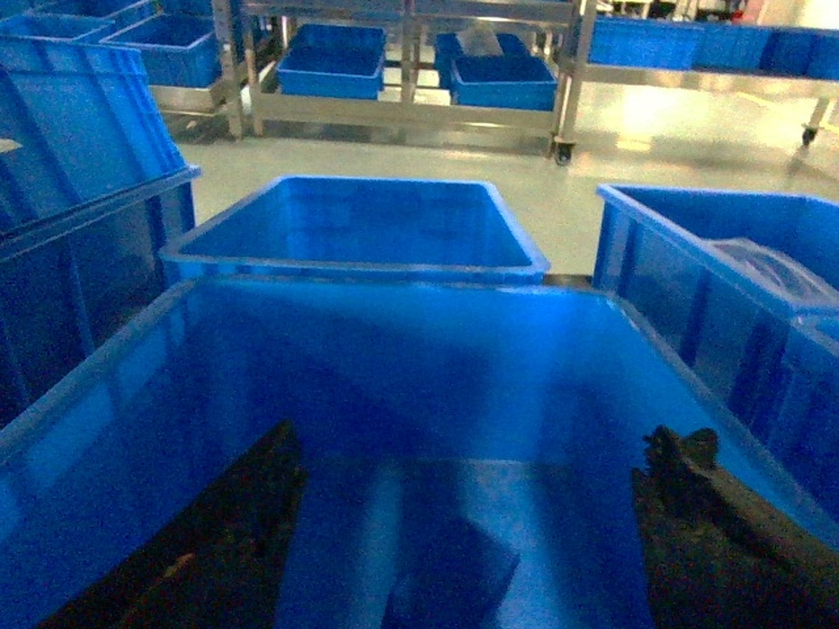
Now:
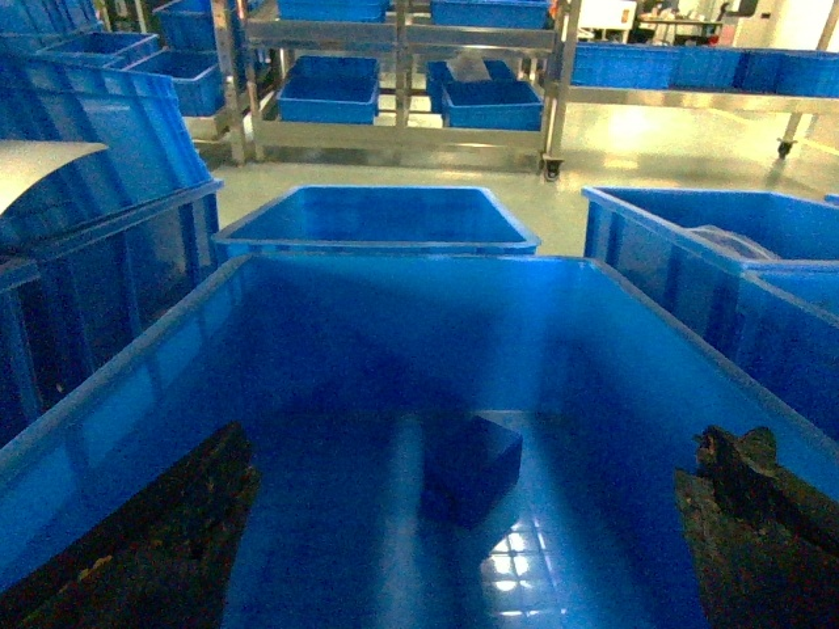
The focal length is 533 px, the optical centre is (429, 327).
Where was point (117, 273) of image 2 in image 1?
[61, 283]
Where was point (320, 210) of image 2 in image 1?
[307, 203]
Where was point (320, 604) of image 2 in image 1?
out of view
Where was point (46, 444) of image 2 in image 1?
out of view
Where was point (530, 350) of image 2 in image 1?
[531, 396]
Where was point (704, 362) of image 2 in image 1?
[763, 481]
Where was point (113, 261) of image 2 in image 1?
[55, 270]
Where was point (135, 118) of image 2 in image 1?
[90, 99]
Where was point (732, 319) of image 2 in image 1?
[773, 365]
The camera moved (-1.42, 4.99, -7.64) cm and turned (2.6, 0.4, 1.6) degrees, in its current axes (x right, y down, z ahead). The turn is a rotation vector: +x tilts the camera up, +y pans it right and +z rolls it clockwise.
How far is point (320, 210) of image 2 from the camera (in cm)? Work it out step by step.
Match in image 1: (307, 203)
Lens distortion: small
Without the rotation = (307, 203) rotated by (-2.6, -0.4, -1.6) degrees = (301, 232)
Disparity in y = 232 - 210 = 22 px
Pixels from centre = 232 - 327 = -95 px
Depth = (focal length * move down - pixels from centre * move ahead) / disparity = (533 * 4.99 - (-95) * (-7.64)) / 22 = (2659.67 - 725.8) / 22 = 1933.87 / 22 = 87.9 cm
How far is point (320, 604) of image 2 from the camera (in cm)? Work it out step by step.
Match in image 1: out of view, so can't triangulate
Depth by eye: about 32.4 cm
